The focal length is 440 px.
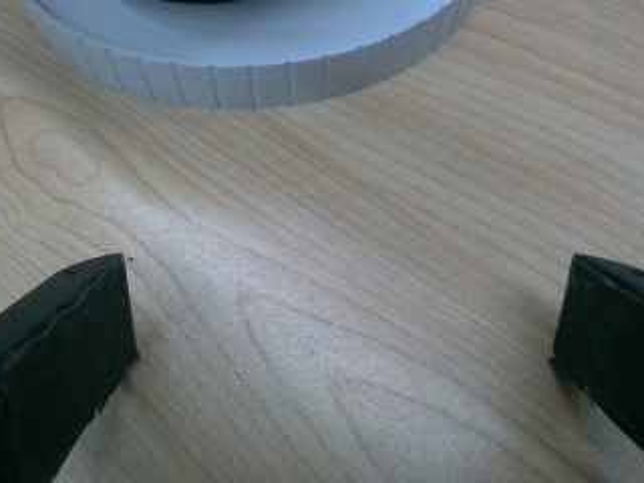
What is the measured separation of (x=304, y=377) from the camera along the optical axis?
9.2 cm

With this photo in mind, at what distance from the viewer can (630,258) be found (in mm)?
107

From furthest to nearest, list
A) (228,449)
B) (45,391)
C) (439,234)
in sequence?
(439,234) > (228,449) > (45,391)

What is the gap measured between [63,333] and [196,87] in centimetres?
8.0

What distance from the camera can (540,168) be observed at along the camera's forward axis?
11.9cm

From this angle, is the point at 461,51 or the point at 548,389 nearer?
the point at 548,389

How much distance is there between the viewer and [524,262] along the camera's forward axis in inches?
4.18

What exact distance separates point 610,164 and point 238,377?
0.365ft

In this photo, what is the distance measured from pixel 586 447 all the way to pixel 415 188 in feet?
0.220

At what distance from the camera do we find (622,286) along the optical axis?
71 mm

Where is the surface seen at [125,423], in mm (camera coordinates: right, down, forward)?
(-40, 37, 87)

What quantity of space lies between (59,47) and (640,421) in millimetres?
167

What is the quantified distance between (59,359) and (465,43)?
0.460 ft

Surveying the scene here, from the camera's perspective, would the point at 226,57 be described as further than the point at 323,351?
Yes

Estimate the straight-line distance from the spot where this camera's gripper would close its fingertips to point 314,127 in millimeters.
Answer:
40

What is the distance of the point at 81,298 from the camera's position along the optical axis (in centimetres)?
6.7

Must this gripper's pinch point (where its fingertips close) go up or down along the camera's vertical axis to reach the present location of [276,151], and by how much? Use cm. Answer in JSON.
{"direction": "up", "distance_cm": 3.1}

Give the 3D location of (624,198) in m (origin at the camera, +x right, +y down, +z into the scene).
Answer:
(0.078, -0.011, 0.115)

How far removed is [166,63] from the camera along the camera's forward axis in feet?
0.373

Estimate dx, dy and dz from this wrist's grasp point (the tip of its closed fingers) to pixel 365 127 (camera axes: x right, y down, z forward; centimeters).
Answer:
(0.8, -3.8, 1.1)

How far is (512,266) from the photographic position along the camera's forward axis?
0.347ft

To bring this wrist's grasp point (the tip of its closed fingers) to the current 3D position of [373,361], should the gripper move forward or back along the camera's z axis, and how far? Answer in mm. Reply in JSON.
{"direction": "back", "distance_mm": 18}

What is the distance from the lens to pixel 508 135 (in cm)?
12.4

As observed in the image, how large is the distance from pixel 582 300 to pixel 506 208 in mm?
40

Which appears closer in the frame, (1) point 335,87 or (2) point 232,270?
(2) point 232,270

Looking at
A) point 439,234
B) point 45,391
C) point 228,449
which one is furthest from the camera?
point 439,234

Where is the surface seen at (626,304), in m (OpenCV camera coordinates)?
(0.048, 0.010, 0.070)
